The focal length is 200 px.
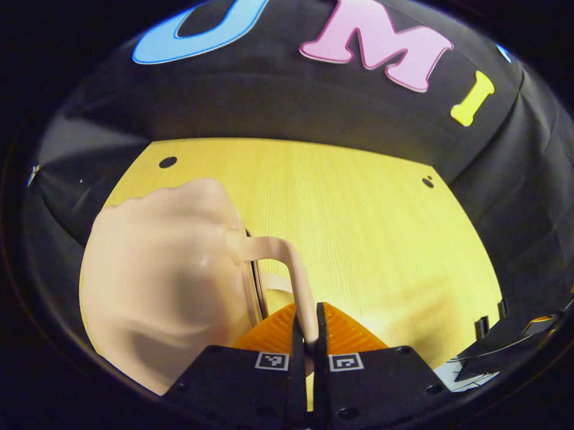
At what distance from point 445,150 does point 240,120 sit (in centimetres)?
73.7

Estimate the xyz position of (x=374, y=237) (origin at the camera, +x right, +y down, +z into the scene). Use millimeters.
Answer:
(185, 56, 379)

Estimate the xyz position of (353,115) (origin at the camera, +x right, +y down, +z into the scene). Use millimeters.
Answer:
(167, -307, 433)

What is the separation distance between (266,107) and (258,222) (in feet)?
1.047

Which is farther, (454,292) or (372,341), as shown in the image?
(454,292)

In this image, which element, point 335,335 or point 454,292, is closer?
point 335,335

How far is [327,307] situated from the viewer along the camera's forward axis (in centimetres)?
12.3

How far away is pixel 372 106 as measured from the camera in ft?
1.299

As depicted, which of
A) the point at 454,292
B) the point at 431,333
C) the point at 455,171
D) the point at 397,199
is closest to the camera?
the point at 431,333

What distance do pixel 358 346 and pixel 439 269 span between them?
1.356 ft

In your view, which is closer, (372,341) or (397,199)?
(372,341)

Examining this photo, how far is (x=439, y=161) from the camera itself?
0.581 metres

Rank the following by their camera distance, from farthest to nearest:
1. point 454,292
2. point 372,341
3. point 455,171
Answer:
point 455,171 > point 454,292 > point 372,341

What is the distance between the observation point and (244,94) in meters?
0.364

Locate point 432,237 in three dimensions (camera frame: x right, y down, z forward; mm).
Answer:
(368, 65, 390)

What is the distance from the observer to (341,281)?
31.2 centimetres

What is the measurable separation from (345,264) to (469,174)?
2.901 feet

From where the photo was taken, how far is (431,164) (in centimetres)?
60.4

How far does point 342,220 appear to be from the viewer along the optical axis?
401 mm

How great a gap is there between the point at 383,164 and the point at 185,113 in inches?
24.54

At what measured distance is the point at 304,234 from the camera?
0.372 metres

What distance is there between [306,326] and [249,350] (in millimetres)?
40

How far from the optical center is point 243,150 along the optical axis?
508 millimetres
